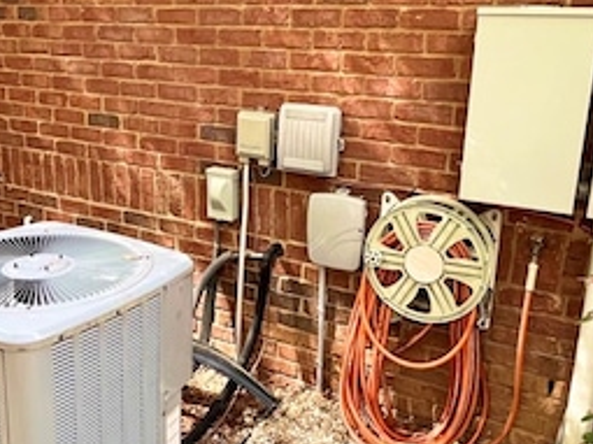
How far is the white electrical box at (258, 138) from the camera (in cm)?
238.1
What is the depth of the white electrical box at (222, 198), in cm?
257.0
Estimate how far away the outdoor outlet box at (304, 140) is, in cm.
227.0
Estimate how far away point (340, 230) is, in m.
2.299
